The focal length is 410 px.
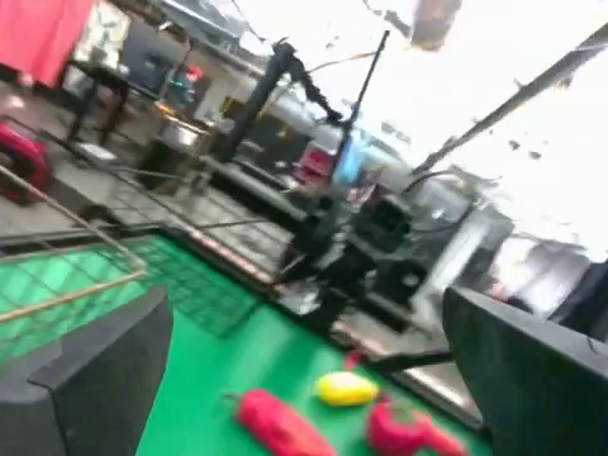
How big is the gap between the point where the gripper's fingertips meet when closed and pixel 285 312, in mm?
664

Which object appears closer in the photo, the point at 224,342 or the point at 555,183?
the point at 224,342

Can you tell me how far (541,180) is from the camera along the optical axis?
4.532 metres

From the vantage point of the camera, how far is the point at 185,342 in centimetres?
48.6

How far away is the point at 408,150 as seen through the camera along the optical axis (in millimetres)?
4370

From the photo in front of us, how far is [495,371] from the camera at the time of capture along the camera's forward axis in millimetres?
87

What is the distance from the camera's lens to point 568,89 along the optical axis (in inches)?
153.25

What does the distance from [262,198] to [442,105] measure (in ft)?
12.309

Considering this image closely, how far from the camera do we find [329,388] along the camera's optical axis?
53.8 centimetres

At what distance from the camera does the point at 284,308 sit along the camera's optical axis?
29.71 inches

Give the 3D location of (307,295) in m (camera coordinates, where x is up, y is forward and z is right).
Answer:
(-0.139, 0.845, 0.005)

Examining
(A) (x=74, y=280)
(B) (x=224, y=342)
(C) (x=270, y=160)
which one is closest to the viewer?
(A) (x=74, y=280)

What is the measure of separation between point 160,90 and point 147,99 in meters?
0.154

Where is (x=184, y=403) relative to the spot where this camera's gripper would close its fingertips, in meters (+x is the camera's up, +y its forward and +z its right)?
(-0.149, 0.275, -0.117)

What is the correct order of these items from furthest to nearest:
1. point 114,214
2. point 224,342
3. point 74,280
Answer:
point 114,214, point 224,342, point 74,280

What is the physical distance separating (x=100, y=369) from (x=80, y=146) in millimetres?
4554

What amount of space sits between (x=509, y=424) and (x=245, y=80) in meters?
5.317

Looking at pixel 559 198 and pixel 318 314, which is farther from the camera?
pixel 559 198

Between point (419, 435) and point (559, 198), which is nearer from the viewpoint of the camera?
point (419, 435)

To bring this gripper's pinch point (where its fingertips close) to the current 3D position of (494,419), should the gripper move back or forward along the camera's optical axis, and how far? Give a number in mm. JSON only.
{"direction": "back", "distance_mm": 21}

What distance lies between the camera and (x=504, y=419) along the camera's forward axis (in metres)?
0.085

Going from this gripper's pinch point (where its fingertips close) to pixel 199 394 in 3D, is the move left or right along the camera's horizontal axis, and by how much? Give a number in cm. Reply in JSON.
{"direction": "left", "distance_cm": 10.9}

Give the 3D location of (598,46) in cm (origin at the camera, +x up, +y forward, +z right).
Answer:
(92.4, 219.4, 149.1)

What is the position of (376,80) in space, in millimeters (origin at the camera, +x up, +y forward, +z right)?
(390, 1104, 190)

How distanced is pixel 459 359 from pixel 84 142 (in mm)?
4724

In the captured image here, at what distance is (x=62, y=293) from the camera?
0.437 metres

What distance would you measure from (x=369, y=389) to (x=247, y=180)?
683 mm
